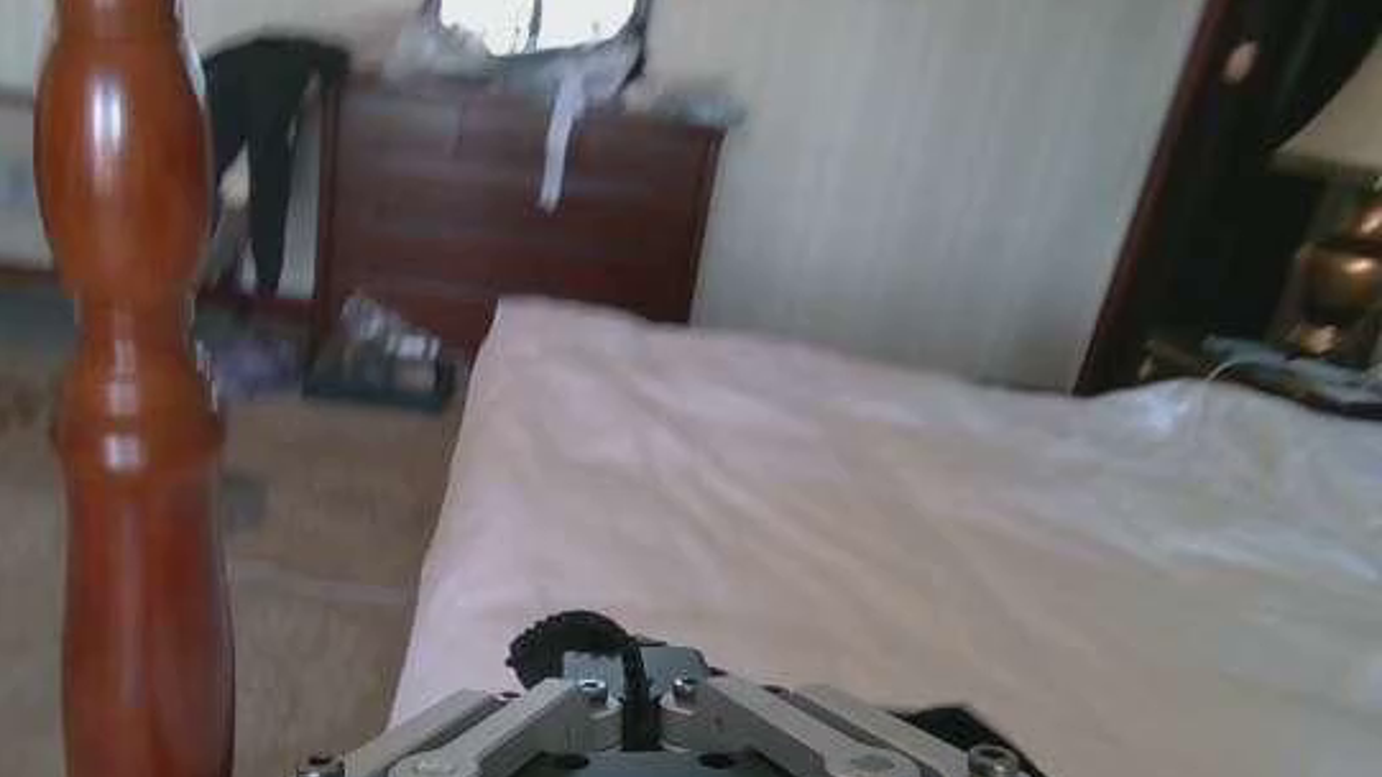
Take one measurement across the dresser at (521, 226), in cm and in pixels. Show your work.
Real size ≈ 113.5 cm
Edges: (325, 196), (698, 253)
Size in the image = √((698 - 325)² + (253 - 196)²) = 377 px
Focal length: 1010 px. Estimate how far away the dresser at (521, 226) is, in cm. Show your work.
Distance = focal length × real size / size in the image = 1010 × 113.5 / 377 = 304.1 cm
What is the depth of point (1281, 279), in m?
3.397
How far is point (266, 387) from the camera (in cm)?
287.2
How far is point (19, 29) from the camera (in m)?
3.232
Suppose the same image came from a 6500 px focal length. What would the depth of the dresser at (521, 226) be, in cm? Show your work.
Distance = focal length × real size / size in the image = 6500 × 113.5 / 377 = 1956.9 cm
